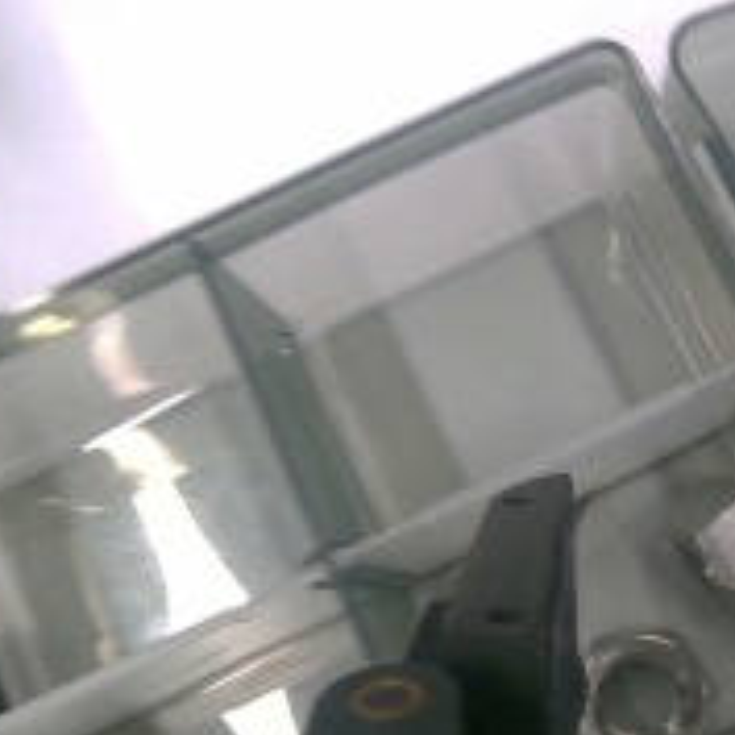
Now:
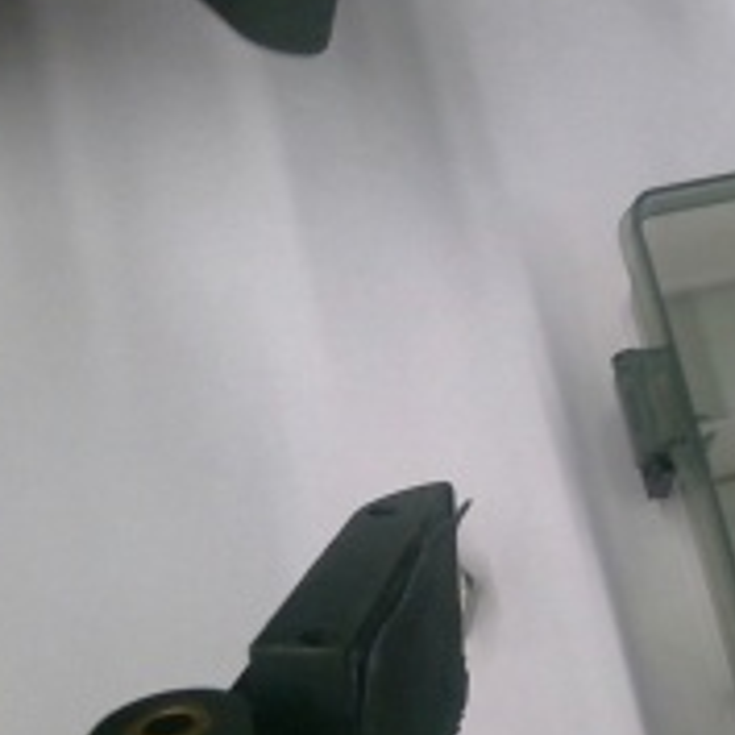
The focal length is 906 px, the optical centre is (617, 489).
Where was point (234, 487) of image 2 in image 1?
out of view
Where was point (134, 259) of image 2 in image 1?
out of view
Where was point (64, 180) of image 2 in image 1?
out of view
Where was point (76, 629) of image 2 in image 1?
out of view
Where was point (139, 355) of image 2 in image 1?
out of view
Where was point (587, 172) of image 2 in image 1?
out of view
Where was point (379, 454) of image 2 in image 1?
out of view
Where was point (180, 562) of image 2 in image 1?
out of view
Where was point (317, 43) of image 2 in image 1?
out of view
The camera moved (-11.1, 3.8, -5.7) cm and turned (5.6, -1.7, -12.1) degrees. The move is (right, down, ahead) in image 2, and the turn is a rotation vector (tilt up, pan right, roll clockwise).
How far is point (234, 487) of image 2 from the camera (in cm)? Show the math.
Match in image 1: out of view, so can't triangulate
Depth: about 20.4 cm
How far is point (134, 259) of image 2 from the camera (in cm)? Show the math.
Match in image 1: out of view, so can't triangulate
Depth: about 21.6 cm
